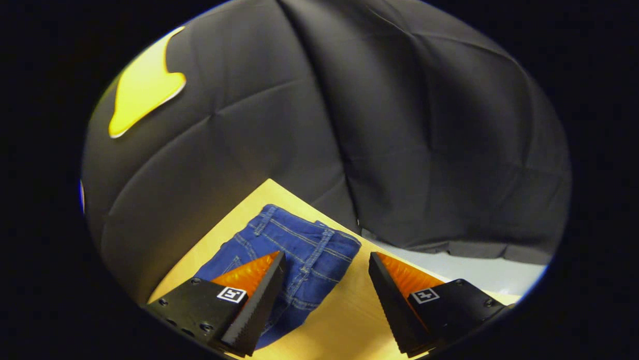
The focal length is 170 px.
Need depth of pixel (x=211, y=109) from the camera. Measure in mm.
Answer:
~230 millimetres
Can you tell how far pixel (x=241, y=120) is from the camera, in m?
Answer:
~0.284 metres
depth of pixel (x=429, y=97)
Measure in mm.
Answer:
~281 millimetres
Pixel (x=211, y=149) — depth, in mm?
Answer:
~262 millimetres
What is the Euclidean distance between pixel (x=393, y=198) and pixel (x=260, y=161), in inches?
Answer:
~16.7 inches
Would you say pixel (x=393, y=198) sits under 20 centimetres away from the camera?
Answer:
Nope
